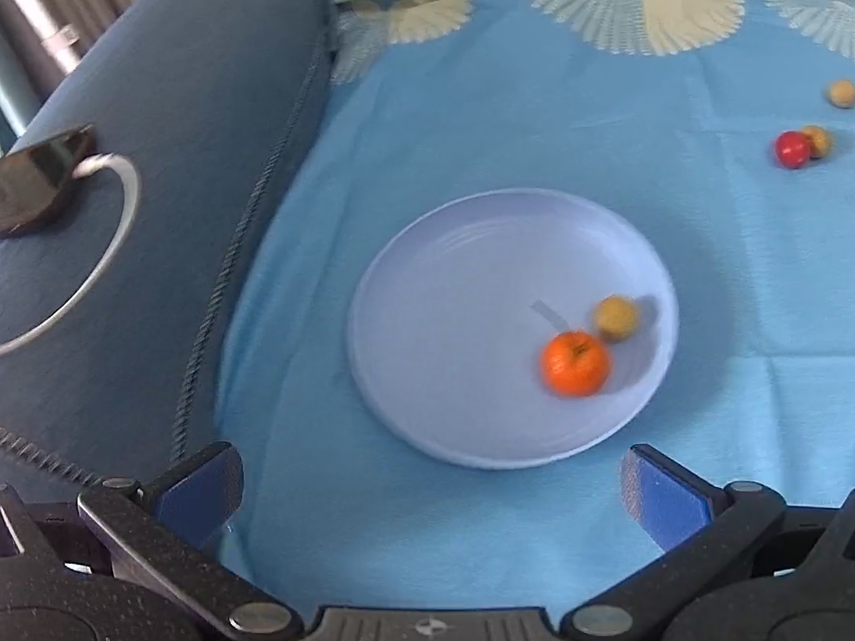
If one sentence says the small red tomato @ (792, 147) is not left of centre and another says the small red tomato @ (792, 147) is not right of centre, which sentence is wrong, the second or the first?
the second
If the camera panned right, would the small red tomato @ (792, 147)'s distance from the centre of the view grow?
no
